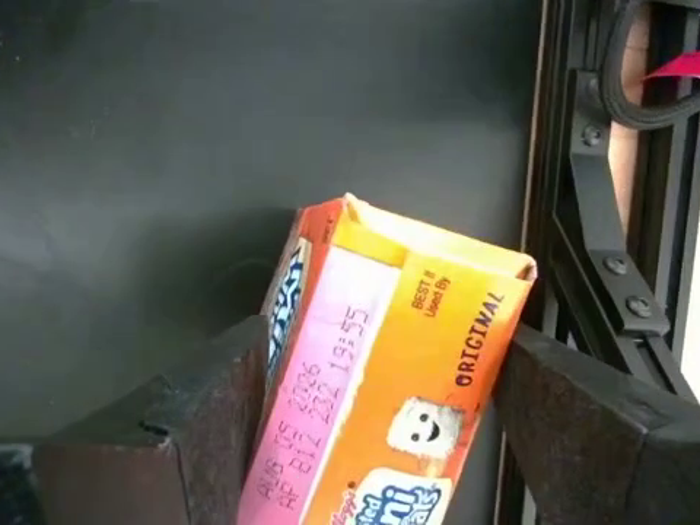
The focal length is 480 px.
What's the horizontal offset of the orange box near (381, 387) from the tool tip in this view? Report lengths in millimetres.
Looks like 3 millimeters left.
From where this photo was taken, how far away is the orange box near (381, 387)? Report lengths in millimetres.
Its depth is about 87 millimeters.
